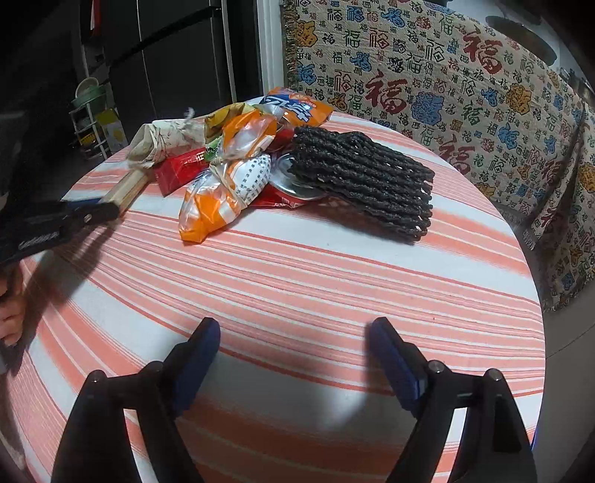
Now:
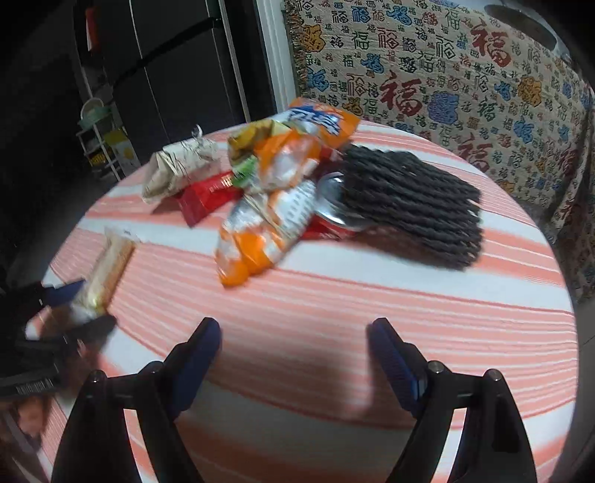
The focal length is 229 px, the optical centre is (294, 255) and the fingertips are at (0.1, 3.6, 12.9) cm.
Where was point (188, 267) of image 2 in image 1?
[156, 228]
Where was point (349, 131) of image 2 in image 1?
[320, 119]
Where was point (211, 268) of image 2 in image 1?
[175, 229]
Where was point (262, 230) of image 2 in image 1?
[220, 194]
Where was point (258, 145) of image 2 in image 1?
[226, 122]
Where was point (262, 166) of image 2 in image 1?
[225, 139]
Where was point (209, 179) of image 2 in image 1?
[185, 154]
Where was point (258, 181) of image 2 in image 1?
[221, 152]
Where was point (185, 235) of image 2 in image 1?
[158, 202]
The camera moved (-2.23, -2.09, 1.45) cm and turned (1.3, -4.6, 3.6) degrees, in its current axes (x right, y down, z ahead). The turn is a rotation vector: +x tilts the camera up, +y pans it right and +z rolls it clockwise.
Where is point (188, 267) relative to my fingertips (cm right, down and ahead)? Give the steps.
Same point in image 1: (156, 228)
Lens distortion: too large to triangulate
Depth by eye ≈ 15.7 cm
Right of the camera ≈ -7.9 cm
Down from the camera ≈ 0.9 cm
From the fingertips = (right, down, depth) - fingertips = (-7.9, 0.9, 15.7) - (0.1, 3.6, 12.9) = (-8.0, -2.7, 2.8) cm
Between the fingers? no
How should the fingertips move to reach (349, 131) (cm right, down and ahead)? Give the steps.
Same point in image 1: (320, 119)
Lens distortion: too large to triangulate
Depth by eye ≈ 23.2 cm
Right of the camera ≈ 6.3 cm
Down from the camera ≈ -14.4 cm
From the fingertips = (right, down, depth) - fingertips = (6.3, -14.4, 23.2) - (0.1, 3.6, 12.9) = (6.2, -18.0, 10.3) cm
Between the fingers? no
